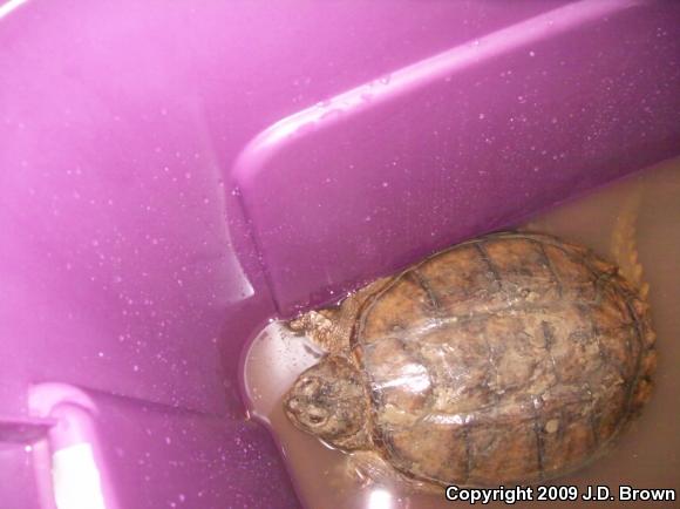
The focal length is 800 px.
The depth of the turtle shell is 68 centimeters.
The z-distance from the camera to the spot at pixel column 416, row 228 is 76 centimeters.
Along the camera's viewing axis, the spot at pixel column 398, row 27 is 61 centimeters out.
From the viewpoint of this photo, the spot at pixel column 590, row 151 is 76 centimeters away.
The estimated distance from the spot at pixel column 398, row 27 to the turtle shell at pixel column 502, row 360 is 29 centimeters.
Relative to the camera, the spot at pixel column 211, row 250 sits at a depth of 68 centimeters.
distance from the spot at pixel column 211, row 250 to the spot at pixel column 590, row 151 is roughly 37 centimeters
